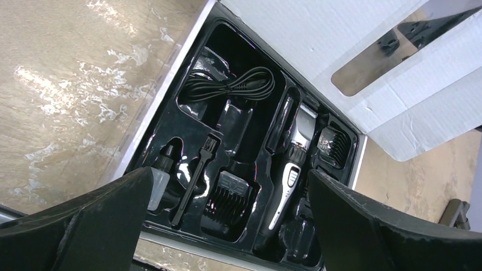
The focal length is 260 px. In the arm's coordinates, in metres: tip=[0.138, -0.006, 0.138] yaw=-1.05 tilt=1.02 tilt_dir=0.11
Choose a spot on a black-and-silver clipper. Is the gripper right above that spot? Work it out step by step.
Black-and-silver clipper: at (303, 124)
Where the gripper would land: (178, 165)
Offset right in the picture ≈ 0.157 m
Offset up in the picture ≈ 0.044 m
Picture right, in the arm's axes = (cos(yaw), sin(yaw)) = (cos(-1.05), sin(-1.05)) = (0.498, -0.867)
Picture up, in the arm's axes = (-sin(yaw), cos(yaw)) = (0.867, 0.498)
Move = offset right * picture right + offset up * picture up = 0.157 * (0.498, -0.867) + 0.044 * (0.867, 0.498) = (0.116, -0.114) m
Goal = tip + move = (0.138, -0.006) + (0.116, -0.114) = (0.254, -0.120) m
Distance to move = sqrt(0.116^2 + (-0.114)^2) = 0.163 m
Lined up (within 0.02 m)? 0.163 >= 0.02, so no
